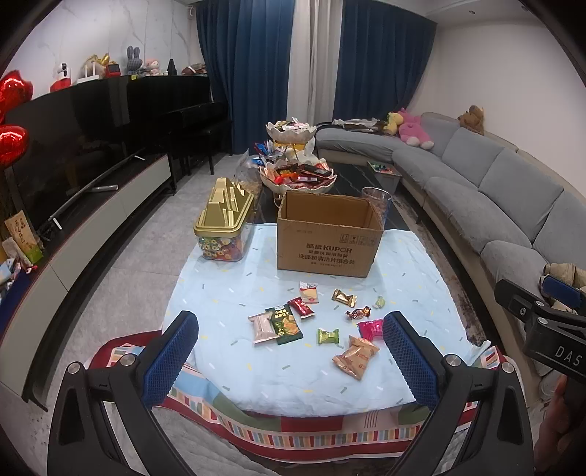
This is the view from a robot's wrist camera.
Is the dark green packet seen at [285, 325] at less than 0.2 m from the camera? Nope
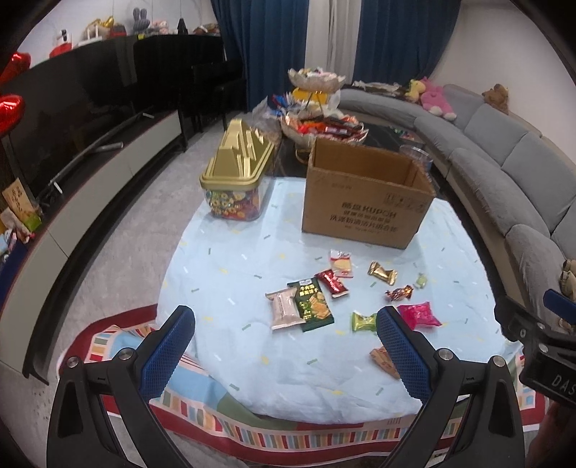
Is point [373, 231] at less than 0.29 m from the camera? Nope
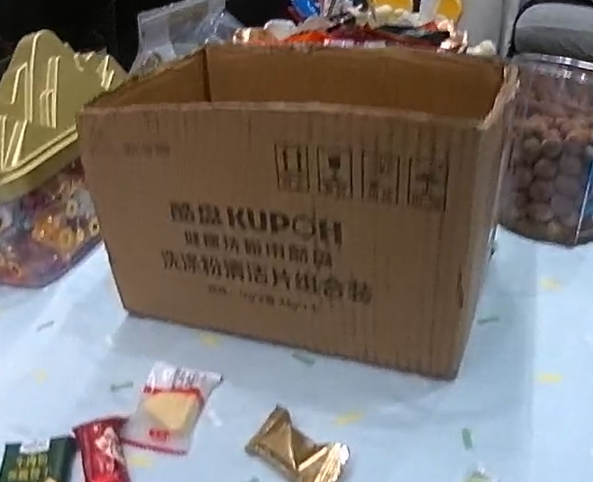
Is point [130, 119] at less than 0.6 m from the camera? Yep
